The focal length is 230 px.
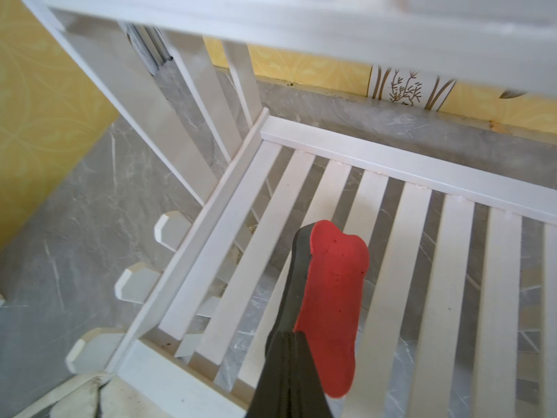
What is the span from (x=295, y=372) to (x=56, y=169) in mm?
579

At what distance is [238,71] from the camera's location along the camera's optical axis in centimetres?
16.9

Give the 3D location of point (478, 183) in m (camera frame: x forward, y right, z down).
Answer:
(0.167, 0.146, -0.017)

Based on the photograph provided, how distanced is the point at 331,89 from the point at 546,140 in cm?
33.8

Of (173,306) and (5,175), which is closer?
(173,306)

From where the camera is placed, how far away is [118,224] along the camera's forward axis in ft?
1.19

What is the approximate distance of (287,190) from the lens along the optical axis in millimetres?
193

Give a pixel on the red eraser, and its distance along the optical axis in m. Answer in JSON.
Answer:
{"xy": [332, 300], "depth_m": 0.109}

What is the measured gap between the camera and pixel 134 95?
0.360 feet

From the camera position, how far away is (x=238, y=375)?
0.459ft

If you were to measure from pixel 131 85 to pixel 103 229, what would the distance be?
33.5 cm

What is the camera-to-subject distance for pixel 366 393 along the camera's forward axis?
0.13 metres

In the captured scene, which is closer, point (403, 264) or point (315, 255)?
point (315, 255)

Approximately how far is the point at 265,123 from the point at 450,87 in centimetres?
33.0

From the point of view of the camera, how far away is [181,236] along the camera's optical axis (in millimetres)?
166

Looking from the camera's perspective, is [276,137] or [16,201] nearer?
[276,137]

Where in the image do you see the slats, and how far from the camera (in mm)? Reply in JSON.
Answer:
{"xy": [450, 289], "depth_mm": 147}

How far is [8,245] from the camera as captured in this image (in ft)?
1.23

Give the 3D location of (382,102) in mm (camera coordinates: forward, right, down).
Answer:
(413, 184, -175)
